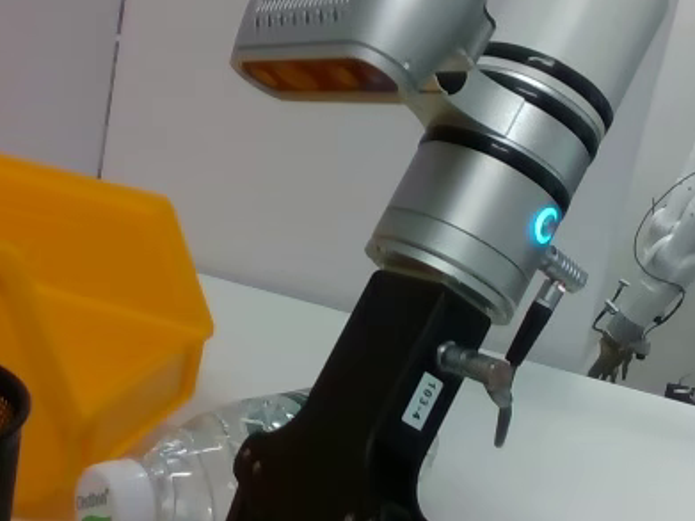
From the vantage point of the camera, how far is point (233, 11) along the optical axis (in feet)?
2.683

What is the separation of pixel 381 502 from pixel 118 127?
596 mm

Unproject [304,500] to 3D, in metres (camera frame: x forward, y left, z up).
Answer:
(0.327, 0.013, -0.073)

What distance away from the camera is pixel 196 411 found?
599mm

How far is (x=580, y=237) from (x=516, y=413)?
0.171 m

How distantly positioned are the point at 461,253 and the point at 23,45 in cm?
47.3

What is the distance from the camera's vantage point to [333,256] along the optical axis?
84.4 centimetres

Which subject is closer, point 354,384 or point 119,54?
point 354,384

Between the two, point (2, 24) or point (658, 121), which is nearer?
point (2, 24)

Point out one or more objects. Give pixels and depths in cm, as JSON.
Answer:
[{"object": "bottle", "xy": [183, 472], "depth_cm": 43.4}]

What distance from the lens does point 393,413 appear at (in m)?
0.327

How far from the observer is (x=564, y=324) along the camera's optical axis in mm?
818

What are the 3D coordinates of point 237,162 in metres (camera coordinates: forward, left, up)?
(0.843, 0.085, 0.076)

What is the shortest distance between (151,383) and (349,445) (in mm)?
186

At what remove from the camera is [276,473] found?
1.110ft

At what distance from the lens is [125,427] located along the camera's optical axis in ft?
1.541

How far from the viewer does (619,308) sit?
2.062 meters

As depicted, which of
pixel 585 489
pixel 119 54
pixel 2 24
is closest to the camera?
pixel 585 489
